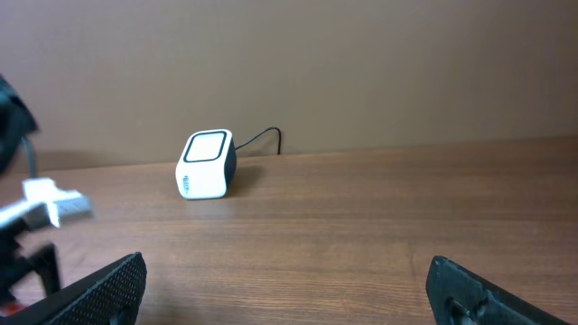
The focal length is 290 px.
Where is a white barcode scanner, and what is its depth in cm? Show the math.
Pixel: (208, 162)
Edge pixels: (177, 164), (236, 164)
Apparent size = 236 − 177 = 59 px
True size ≈ 10.3 cm
Depth = focal length × true size / apparent size = 290 × 10.3 / 59 = 50.6 cm
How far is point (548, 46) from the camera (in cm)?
49.1
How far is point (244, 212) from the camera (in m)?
0.463
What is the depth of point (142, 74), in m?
0.617
